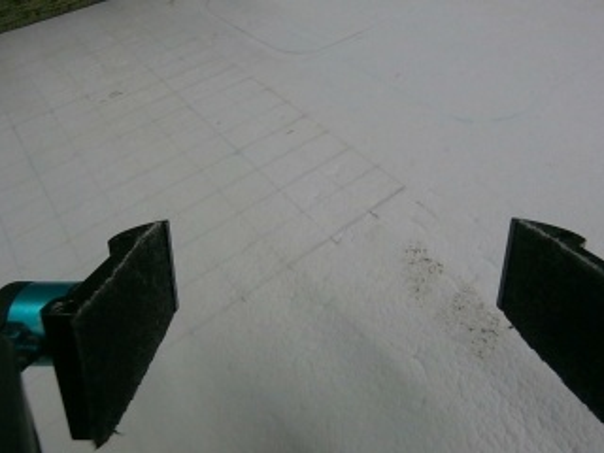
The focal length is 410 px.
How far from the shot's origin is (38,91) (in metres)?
0.279

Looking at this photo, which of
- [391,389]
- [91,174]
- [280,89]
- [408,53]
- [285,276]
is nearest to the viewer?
[391,389]

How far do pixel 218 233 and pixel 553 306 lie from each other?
139 millimetres

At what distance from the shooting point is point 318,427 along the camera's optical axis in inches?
5.28

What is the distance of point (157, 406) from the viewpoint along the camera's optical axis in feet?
0.460

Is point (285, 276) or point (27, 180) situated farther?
point (27, 180)

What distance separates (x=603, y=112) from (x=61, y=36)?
39.1cm

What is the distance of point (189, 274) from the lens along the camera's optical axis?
175 mm

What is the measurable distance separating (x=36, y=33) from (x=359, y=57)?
27.4cm

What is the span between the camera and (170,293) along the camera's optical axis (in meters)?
0.096

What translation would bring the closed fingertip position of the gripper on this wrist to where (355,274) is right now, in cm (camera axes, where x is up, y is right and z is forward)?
(-1.4, 1.6, 5.9)

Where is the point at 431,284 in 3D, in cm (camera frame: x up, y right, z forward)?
(-2.3, 5.2, 16.6)

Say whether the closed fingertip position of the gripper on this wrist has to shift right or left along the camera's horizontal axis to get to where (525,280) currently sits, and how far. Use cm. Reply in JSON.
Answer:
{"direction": "right", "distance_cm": 4.4}

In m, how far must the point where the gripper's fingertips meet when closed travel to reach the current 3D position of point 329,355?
0.055

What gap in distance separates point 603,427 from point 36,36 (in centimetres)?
43.6

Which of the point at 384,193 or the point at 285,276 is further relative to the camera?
the point at 384,193

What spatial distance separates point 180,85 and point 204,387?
8.03 inches

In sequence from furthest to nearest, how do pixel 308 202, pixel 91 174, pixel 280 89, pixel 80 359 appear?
pixel 280 89, pixel 91 174, pixel 308 202, pixel 80 359

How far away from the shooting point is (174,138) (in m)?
0.236

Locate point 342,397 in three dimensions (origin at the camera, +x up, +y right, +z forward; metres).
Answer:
(-0.058, 0.014, 0.140)

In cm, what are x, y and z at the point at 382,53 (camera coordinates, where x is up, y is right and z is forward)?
(12.0, 5.6, 28.5)

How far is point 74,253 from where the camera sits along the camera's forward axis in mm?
186

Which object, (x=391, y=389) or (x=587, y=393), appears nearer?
(x=587, y=393)

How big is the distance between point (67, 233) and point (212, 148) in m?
0.086

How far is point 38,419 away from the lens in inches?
5.48

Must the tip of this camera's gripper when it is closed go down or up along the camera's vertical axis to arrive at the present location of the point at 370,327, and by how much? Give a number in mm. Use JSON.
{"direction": "down", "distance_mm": 32}

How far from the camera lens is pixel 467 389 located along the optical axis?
0.140 meters
